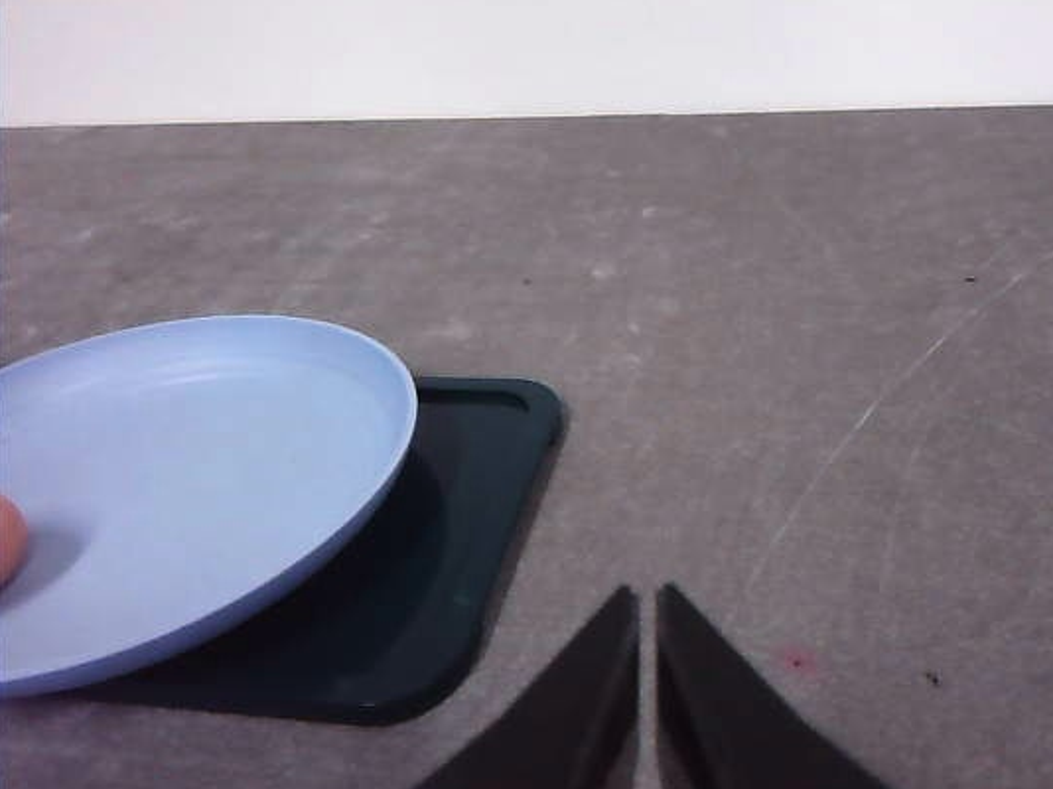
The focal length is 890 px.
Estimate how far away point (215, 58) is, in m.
0.700
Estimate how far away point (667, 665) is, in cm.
9.9
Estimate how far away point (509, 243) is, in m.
0.509
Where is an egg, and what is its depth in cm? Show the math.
Location: (10, 527)
Endpoints: (11, 502), (11, 576)
Size in the image = 576 - 502 = 74 px
Real size: about 2.3 cm
Distance from the camera = focal length * real size / size in the image = 890 * 2.3 / 74 = 27.7 cm
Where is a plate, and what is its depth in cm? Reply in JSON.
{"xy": [190, 464], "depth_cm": 33.4}
